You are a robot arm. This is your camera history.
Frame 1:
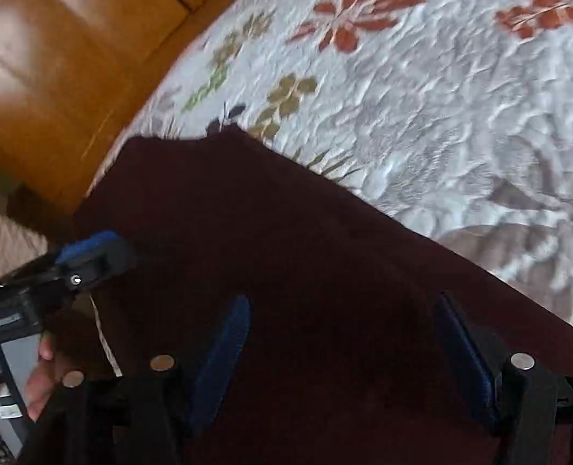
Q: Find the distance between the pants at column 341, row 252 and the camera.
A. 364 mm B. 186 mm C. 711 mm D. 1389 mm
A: B.
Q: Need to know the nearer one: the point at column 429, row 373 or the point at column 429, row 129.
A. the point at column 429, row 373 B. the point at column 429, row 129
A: A.
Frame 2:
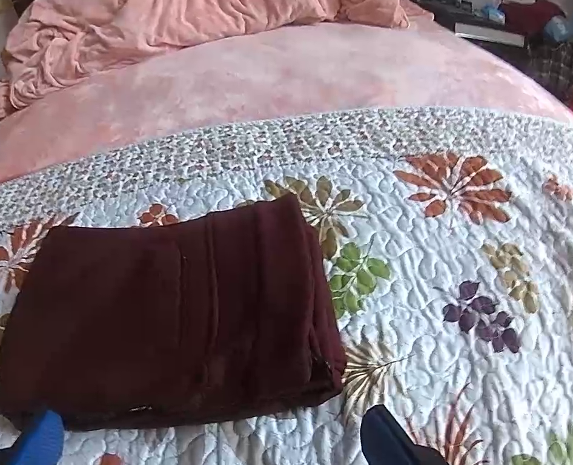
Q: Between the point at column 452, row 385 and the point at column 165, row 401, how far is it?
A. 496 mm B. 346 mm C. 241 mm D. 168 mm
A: C.
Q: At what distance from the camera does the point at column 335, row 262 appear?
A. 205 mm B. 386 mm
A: B.
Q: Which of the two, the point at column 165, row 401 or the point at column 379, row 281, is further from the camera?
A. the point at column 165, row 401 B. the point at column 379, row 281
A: B.
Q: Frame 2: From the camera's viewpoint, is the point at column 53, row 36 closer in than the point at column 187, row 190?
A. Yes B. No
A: B.
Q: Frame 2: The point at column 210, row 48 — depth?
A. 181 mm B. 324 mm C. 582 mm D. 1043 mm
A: D.
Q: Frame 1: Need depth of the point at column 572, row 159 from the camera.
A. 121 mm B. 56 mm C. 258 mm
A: A.
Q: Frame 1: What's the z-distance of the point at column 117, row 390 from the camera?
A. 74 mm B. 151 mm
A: A.
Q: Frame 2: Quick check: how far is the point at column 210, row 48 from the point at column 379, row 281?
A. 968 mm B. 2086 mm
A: A.
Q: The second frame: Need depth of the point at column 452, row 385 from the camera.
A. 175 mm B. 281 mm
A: B.
